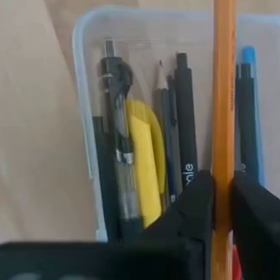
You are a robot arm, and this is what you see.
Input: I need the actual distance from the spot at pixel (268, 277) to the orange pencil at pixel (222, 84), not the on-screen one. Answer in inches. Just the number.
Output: 2.2
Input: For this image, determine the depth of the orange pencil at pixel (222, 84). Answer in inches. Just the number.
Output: 3.3
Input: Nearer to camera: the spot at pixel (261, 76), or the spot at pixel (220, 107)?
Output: spot at pixel (220, 107)
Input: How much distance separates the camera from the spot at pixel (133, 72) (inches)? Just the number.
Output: 6.1
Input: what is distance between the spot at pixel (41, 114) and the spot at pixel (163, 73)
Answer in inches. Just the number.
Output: 2.6
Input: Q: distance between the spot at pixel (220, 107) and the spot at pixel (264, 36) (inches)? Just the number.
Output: 4.9
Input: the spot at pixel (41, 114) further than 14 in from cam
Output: No
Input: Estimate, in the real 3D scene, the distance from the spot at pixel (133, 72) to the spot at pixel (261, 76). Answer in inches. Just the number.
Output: 3.5
